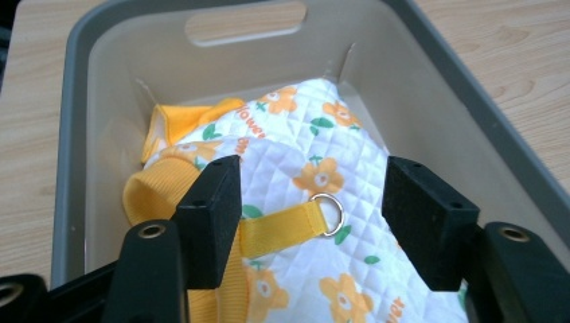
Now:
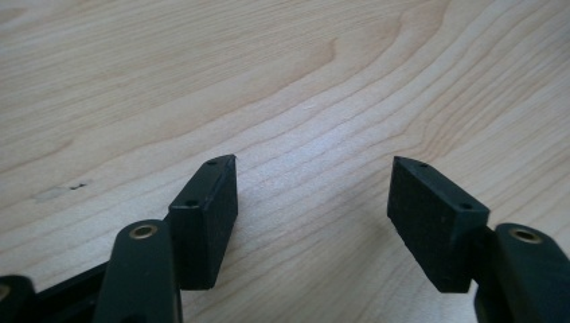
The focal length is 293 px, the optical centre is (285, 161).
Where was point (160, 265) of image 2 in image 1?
on the gripper
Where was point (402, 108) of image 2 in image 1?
out of view
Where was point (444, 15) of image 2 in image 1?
out of view
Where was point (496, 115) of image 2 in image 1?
out of view
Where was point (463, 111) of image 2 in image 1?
out of view
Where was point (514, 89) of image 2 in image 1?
out of view
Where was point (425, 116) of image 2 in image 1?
out of view
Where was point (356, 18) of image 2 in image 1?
out of view
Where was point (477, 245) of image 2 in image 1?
on the gripper
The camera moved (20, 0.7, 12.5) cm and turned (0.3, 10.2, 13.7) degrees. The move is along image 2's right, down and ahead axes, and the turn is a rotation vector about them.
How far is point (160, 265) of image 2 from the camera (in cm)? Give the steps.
Same point in image 1: it moves with the camera, so can't triangulate
Depth by eye ≈ 5.6 cm
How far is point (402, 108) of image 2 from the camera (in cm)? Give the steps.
Same point in image 1: out of view, so can't triangulate
Depth by eye ≈ 14.0 cm
